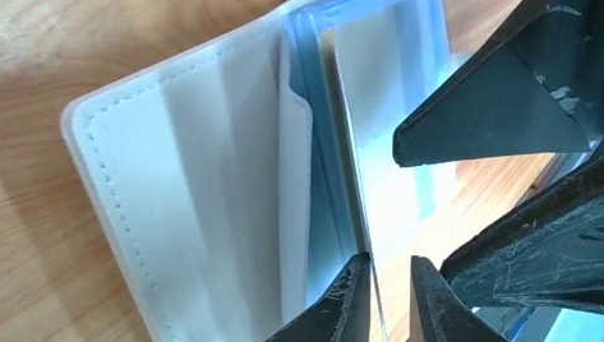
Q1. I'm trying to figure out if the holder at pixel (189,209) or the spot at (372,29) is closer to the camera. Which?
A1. The holder at pixel (189,209).

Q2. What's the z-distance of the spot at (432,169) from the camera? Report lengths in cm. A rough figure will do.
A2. 23 centimetres.

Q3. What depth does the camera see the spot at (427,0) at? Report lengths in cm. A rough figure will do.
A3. 20 centimetres.

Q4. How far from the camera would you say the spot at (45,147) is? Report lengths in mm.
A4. 126 millimetres.

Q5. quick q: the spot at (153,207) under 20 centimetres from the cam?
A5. Yes.

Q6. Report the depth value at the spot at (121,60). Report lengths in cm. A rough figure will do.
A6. 13 centimetres.

